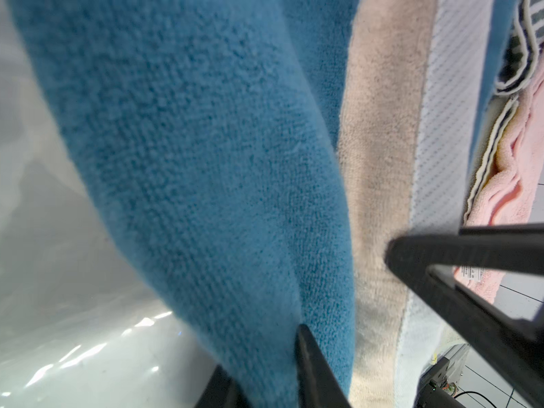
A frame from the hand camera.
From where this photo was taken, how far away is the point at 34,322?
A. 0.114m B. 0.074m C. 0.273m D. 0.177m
B
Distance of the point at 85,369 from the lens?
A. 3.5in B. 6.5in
A
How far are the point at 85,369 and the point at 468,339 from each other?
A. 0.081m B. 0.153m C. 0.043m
B
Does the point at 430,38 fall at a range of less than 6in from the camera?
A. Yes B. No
A
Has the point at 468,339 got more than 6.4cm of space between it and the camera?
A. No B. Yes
B
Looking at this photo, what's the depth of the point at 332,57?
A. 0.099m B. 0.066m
A
